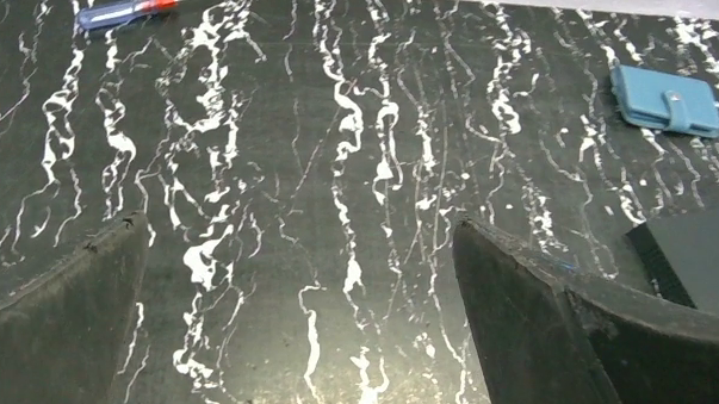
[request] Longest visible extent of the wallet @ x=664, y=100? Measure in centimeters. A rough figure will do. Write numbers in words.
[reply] eleven centimetres
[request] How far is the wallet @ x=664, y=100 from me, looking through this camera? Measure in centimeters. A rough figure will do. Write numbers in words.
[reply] fifty-five centimetres
